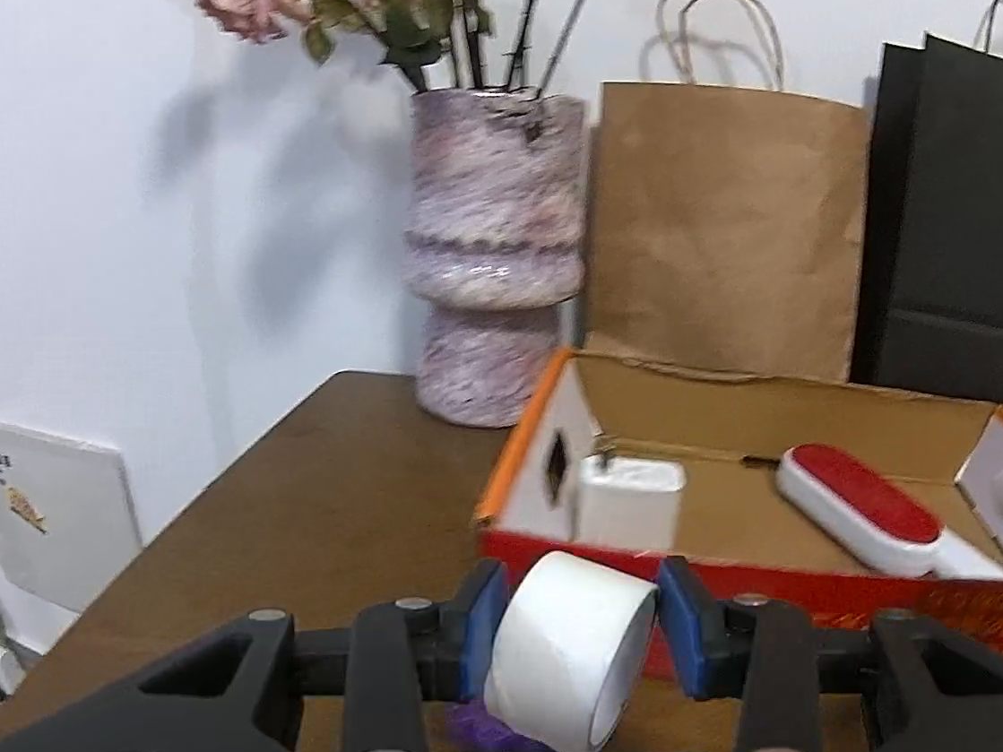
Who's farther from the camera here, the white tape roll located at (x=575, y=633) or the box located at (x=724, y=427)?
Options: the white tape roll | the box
the box
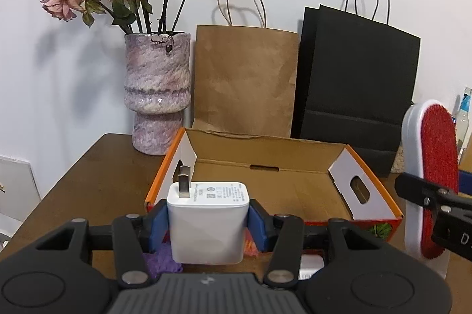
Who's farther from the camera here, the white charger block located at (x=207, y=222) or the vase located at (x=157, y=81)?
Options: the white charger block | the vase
the vase
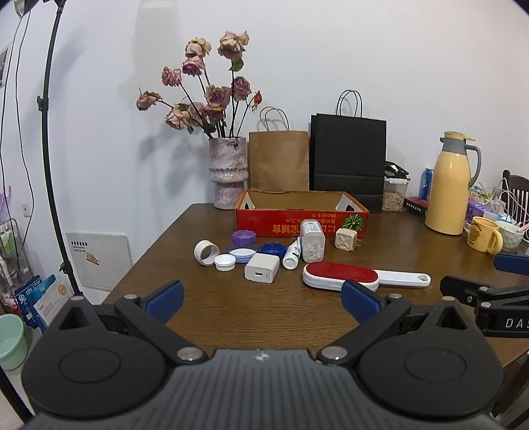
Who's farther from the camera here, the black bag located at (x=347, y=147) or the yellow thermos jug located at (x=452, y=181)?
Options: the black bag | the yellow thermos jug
the black bag
